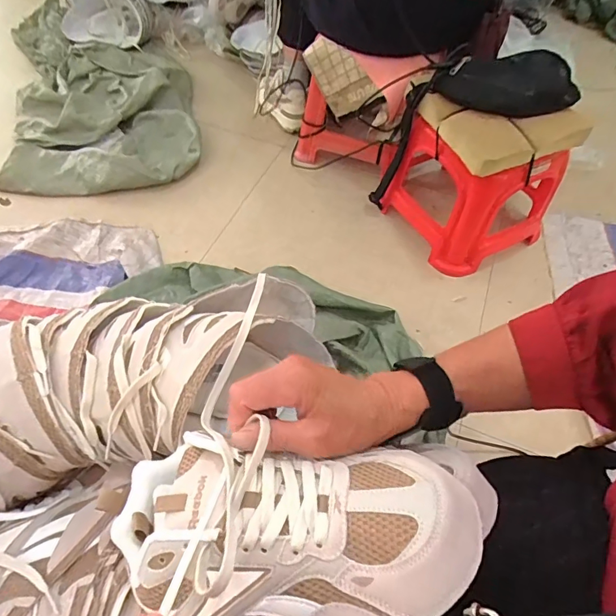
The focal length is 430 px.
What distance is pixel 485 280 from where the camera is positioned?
96.5 centimetres

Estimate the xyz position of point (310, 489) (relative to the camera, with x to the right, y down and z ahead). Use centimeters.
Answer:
(0.2, 11.8, 28.1)

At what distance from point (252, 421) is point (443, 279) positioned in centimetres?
76.2

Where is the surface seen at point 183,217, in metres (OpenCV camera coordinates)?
(-0.304, -0.221, 1.051)

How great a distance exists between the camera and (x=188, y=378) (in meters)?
0.36

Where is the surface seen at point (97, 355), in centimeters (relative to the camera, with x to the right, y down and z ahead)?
(-19.2, 4.3, 39.1)

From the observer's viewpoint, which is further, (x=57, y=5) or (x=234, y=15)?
(x=57, y=5)

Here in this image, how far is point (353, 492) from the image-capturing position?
0.889ft

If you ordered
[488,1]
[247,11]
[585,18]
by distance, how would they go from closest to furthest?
[488,1], [247,11], [585,18]

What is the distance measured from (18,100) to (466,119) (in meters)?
1.21

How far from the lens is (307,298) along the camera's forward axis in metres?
0.52

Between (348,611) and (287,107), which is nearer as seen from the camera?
(348,611)

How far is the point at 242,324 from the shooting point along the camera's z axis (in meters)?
0.39

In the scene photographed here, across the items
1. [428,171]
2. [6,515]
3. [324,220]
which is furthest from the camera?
[428,171]

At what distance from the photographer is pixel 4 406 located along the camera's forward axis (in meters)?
0.36

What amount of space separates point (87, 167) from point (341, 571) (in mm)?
1101

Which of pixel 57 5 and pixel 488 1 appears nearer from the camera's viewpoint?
pixel 488 1

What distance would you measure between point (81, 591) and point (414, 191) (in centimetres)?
108.1

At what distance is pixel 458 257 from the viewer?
3.140ft

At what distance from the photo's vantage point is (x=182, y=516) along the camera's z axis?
0.936ft

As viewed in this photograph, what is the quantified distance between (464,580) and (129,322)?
0.34 m

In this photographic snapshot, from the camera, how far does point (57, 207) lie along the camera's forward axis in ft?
3.42

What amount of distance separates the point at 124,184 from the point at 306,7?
24.50 inches
